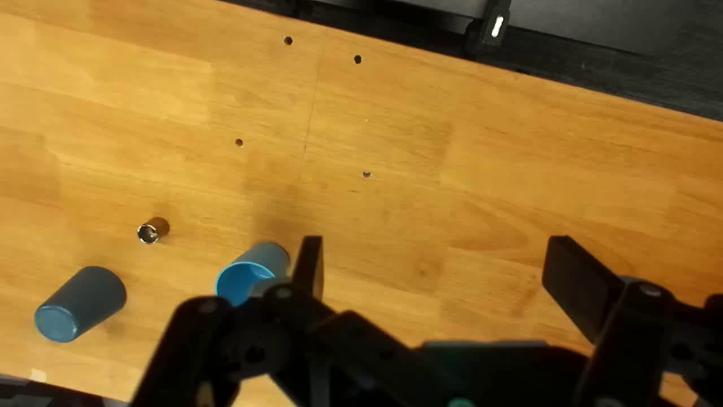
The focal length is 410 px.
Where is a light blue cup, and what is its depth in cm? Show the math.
Pixel: (239, 280)
Endpoints: (215, 291), (287, 253)
Apparent span = √((287 − 215)² + (291 − 253)²) = 81 px
Physical span ≈ 9.3 cm
Distance = focal length × physical span / apparent span = 410 × 9.3 / 81 = 47.1 cm
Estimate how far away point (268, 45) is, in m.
0.468
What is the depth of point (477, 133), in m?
0.478
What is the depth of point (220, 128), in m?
0.504
